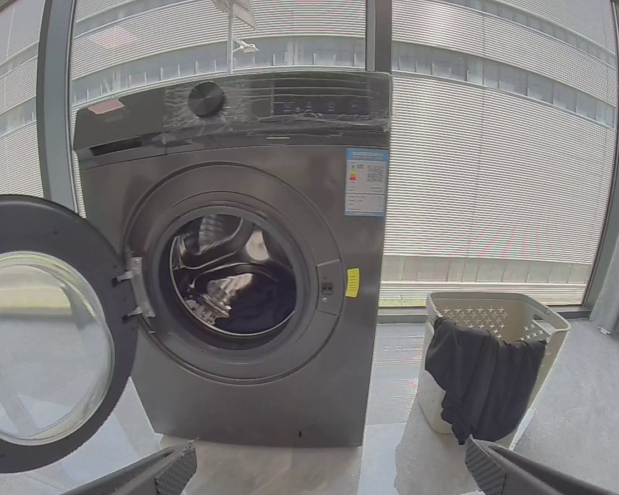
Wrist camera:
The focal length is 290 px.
Prompt: For my depth test, please say which of the point at (501, 322) and the point at (71, 393) is the farther object.
(a) the point at (501, 322) (b) the point at (71, 393)
Response: (a)

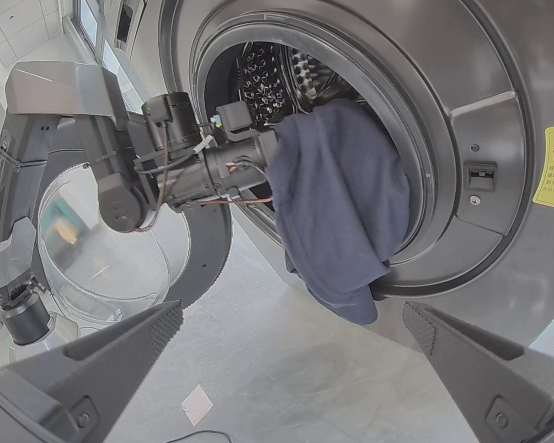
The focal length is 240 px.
Prompt: For my depth test, please say which of the point at (93, 305) and the point at (242, 71) is the farther object.
(a) the point at (93, 305) (b) the point at (242, 71)
Response: (a)

